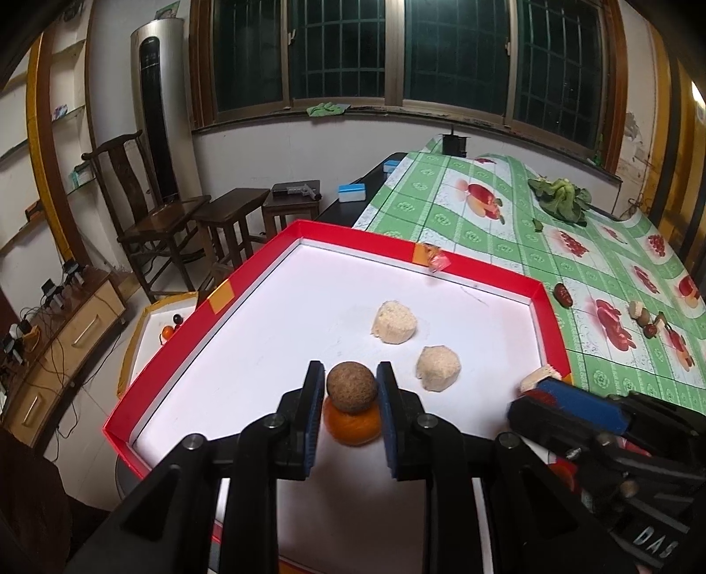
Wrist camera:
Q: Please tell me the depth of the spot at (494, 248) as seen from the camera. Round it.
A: Somewhere near 32 centimetres.
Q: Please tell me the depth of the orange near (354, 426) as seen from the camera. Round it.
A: Somewhere near 12 centimetres.
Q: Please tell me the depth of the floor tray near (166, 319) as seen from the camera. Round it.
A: Somewhere near 57 centimetres.
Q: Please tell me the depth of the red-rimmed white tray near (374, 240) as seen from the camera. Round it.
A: Somewhere near 26 centimetres.
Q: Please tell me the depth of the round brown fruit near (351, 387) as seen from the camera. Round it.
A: Somewhere near 11 centimetres.
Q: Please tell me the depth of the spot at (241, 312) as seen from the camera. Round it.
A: Somewhere near 21 centimetres.
